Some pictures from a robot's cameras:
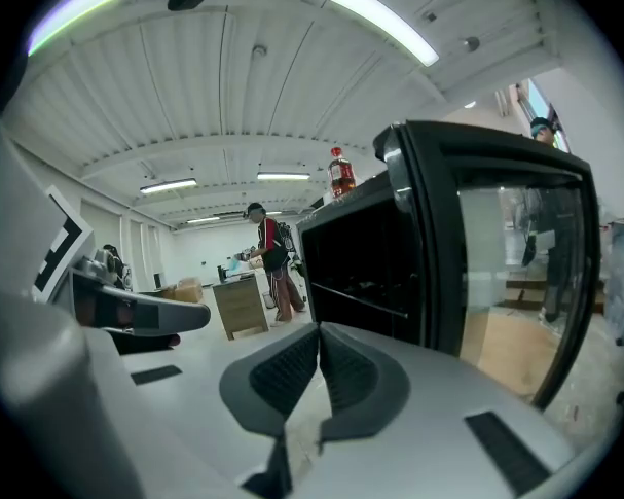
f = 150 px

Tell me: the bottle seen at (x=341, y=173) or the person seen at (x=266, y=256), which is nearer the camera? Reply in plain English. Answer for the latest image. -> When the bottle seen at (x=341, y=173) and the person seen at (x=266, y=256) are compared by distance to the camera, the closer is the bottle.
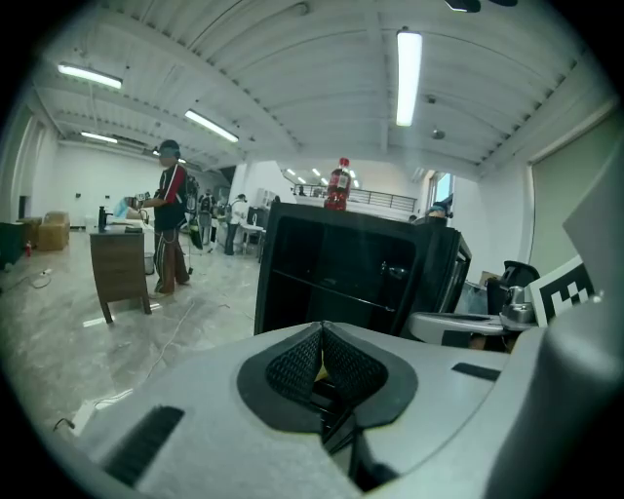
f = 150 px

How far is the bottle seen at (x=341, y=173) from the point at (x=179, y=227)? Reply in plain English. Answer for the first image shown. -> The real-world distance between the bottle seen at (x=341, y=173) and the point at (x=179, y=227) is approximately 6.15 m.
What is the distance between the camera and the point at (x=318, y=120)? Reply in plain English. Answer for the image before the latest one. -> The camera is separated from the point at (x=318, y=120) by 1.98 m.
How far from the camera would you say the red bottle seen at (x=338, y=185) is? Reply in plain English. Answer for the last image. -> The distance between the camera and the red bottle seen at (x=338, y=185) comes out to 0.35 m.
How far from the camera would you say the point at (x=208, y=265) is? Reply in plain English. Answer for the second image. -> The distance between the camera and the point at (x=208, y=265) comes out to 2.28 m.
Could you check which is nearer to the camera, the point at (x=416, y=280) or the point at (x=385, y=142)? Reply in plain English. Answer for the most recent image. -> Of the point at (x=416, y=280) and the point at (x=385, y=142), the one in front from the camera's view is the point at (x=416, y=280).
